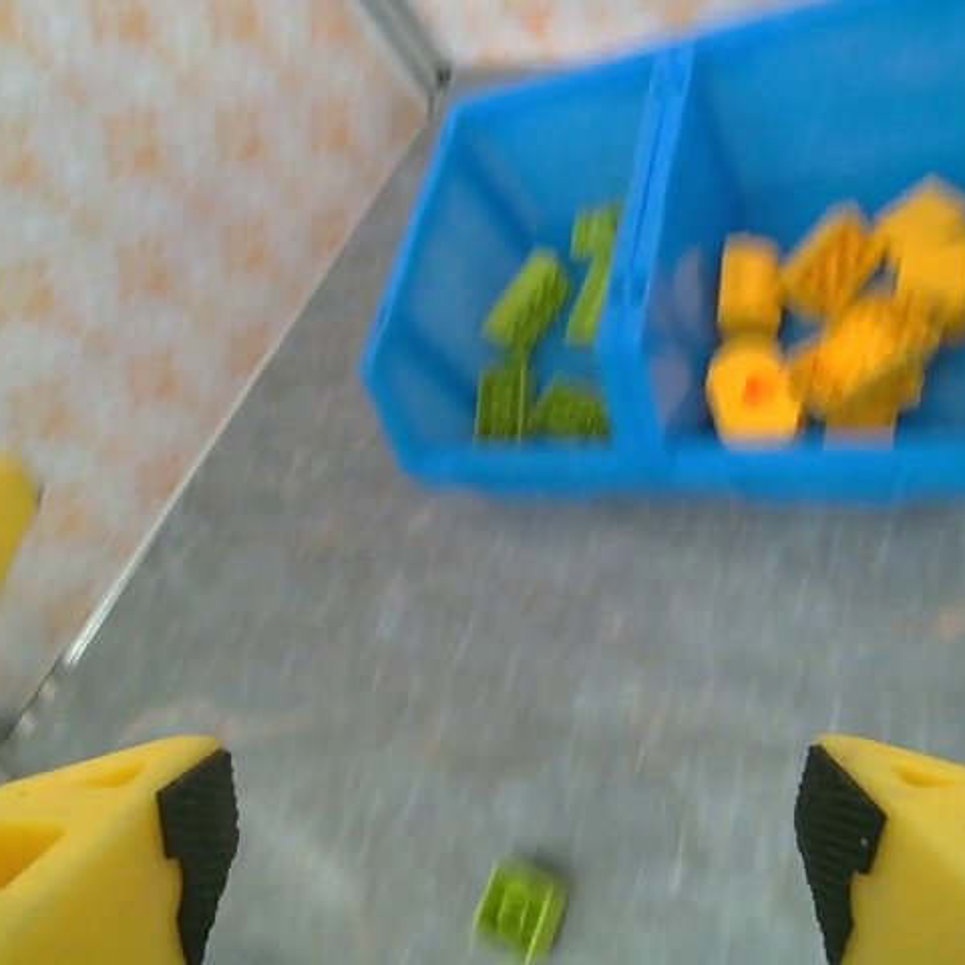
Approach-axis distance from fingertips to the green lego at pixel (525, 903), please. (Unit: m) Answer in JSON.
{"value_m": 0.170}
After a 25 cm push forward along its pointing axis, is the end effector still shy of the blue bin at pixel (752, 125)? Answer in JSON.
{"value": true}
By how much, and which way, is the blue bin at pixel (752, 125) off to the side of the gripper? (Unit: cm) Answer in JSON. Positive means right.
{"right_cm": 13.8}
